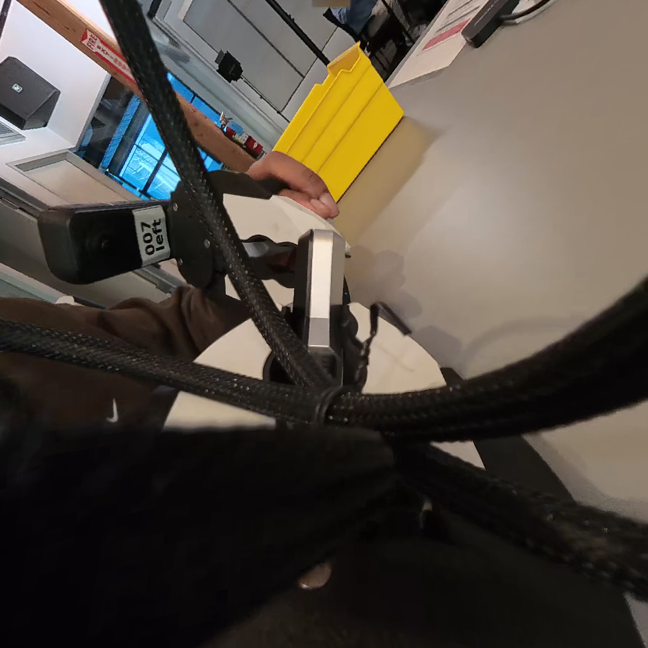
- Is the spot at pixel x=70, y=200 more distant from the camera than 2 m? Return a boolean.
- True
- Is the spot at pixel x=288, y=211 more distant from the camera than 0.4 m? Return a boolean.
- False
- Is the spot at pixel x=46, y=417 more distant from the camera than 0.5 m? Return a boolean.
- False
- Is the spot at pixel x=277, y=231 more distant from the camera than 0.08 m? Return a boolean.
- True
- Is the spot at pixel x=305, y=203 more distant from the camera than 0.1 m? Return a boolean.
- True
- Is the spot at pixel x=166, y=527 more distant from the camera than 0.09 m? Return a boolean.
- False
